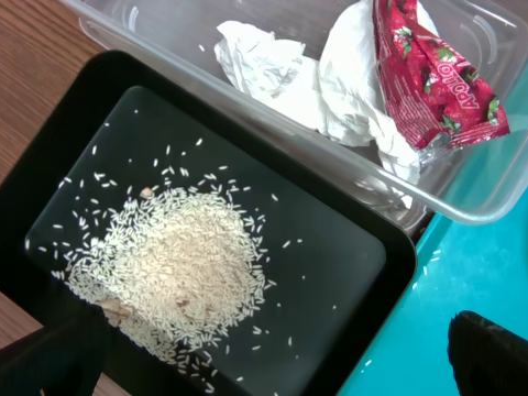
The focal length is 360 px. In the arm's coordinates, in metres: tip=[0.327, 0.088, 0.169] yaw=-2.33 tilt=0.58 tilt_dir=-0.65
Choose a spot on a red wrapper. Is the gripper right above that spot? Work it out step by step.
Red wrapper: pixel (441, 100)
Spot straight below the gripper: (295, 272)
Error right in the picture ≈ 0.088 m
Error up in the picture ≈ 0.105 m
Picture right, in the arm's axes = (cos(yaw), sin(yaw)) = (cos(-2.33), sin(-2.33)) = (-0.688, -0.725)
Picture up, in the arm's axes = (-sin(yaw), cos(yaw)) = (0.725, -0.688)
Move = error right * picture right + error up * picture up = 0.088 * (-0.688, -0.725) + 0.105 * (0.725, -0.688) = (0.016, -0.136) m
New position = tip + move = (0.327, 0.088) + (0.016, -0.136) = (0.343, -0.048) m
Distance to move = sqrt(0.016^2 + (-0.136)^2) = 0.137 m
Lined up (within 0.02 m)? 0.137 >= 0.02, so no
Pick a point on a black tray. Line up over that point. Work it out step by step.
Black tray: pixel (114, 76)
Spot straight below the gripper: (295, 272)
Error right in the picture ≈ -0.140 m
Error up in the picture ≈ 0.148 m
Picture right, in the arm's axes = (cos(yaw), sin(yaw)) = (cos(-2.33), sin(-2.33)) = (-0.688, -0.725)
Picture up, in the arm's axes = (-sin(yaw), cos(yaw)) = (0.725, -0.688)
Move = error right * picture right + error up * picture up = -0.140 * (-0.688, -0.725) + 0.148 * (0.725, -0.688) = (0.204, 0.000) m
New position = tip + move = (0.327, 0.088) + (0.204, 0.000) = (0.531, 0.088) m
Distance to move = sqrt(0.204^2 + 0.000^2) = 0.204 m
Lined up already (within 0.02 m)? 0.204 >= 0.02, so no
